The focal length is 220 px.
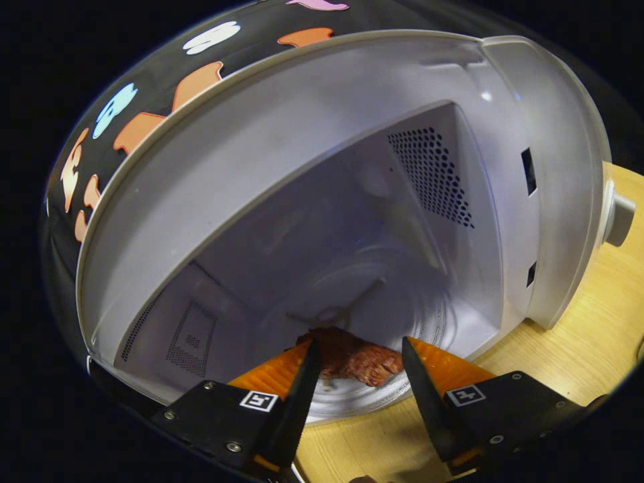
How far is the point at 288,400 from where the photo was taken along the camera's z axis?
0.210ft

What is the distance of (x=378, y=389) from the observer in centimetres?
13.9

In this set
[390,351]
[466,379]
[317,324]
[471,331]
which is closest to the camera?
[466,379]

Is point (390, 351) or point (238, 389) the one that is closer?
point (238, 389)

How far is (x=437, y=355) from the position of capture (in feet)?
0.296

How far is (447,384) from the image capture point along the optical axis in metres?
0.061

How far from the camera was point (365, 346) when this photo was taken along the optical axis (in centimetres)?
18.2

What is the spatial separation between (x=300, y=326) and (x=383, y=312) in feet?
0.367

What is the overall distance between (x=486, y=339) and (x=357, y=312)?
14.6 cm

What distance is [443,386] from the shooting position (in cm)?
6.1

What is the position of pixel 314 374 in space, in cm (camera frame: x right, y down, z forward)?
(-0.8, 9.2, 10.7)

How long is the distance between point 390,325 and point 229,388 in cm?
17.4

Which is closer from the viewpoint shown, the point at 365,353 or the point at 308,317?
the point at 365,353

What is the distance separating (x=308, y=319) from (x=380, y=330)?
10.1 centimetres

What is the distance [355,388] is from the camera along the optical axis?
5.94 inches

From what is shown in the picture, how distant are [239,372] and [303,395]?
0.580 ft

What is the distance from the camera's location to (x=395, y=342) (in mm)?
175

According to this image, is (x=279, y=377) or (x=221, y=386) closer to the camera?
(x=221, y=386)

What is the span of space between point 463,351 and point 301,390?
138mm

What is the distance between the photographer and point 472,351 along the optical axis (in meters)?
0.122

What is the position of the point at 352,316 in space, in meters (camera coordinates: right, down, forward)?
(0.033, 0.099, 0.230)

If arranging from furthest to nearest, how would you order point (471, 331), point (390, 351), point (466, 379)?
1. point (390, 351)
2. point (471, 331)
3. point (466, 379)

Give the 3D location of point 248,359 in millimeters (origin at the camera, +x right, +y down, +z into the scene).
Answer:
(-102, 170, 226)
